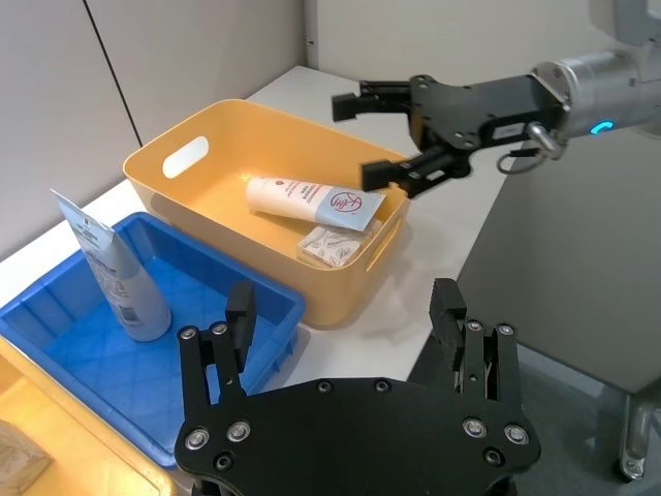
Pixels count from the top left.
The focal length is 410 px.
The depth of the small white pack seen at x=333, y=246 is 52.9 centimetres.
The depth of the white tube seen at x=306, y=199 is 53.8 centimetres.
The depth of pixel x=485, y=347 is 15.0 centimetres.
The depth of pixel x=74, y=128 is 53.2 centimetres.
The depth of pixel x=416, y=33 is 81.7 centimetres.
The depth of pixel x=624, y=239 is 90.2 centimetres.
